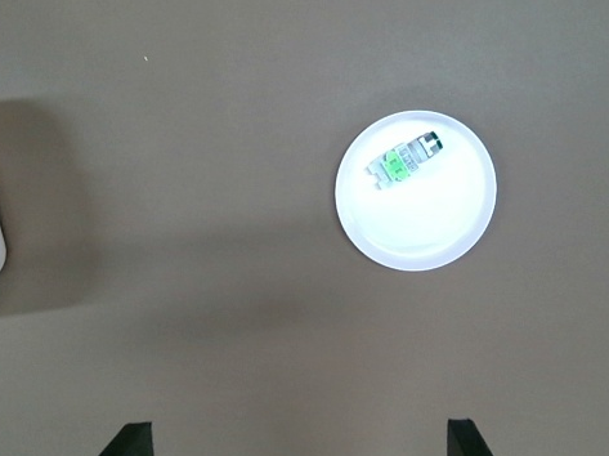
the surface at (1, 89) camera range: 613 millimeters
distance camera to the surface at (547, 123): 559 millimeters
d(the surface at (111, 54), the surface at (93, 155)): 119 millimeters
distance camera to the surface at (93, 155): 616 millimeters
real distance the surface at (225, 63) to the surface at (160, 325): 331 millimeters
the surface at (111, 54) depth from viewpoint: 595 millimeters
